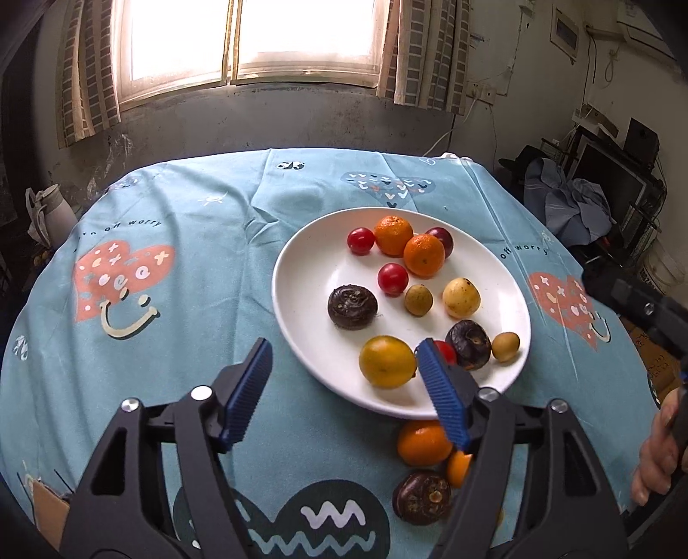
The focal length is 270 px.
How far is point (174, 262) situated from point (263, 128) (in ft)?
2.691

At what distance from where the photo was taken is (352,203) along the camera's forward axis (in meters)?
0.361

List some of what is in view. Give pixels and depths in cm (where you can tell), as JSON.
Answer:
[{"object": "small greenish fruit", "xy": [505, 347], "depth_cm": 18.9}, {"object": "white jug", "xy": [45, 213]}, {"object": "white plate", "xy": [301, 274], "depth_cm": 25.0}, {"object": "dark fruit", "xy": [469, 343], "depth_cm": 19.4}, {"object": "round table", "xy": [171, 274], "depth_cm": 23.7}, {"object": "yellow-orange fruit", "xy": [387, 362], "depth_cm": 17.1}]

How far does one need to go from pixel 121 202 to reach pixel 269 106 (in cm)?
68.2

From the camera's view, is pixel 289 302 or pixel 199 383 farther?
pixel 289 302

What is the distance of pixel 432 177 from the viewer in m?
0.469

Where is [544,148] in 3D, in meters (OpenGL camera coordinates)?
(1.056, 0.658, -0.978)

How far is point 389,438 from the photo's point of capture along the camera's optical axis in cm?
16.4

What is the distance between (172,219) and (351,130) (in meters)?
0.849

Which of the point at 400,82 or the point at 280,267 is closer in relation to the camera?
the point at 280,267

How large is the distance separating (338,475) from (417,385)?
9.3cm

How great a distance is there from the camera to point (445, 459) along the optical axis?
143 millimetres

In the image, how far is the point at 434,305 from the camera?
25.5 centimetres

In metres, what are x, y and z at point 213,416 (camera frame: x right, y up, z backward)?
(-0.040, -0.044, -0.065)

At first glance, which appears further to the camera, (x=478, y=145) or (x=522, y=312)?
(x=478, y=145)

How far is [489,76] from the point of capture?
797 mm

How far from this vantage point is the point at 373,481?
0.139 metres

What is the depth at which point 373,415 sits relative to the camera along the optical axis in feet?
0.579
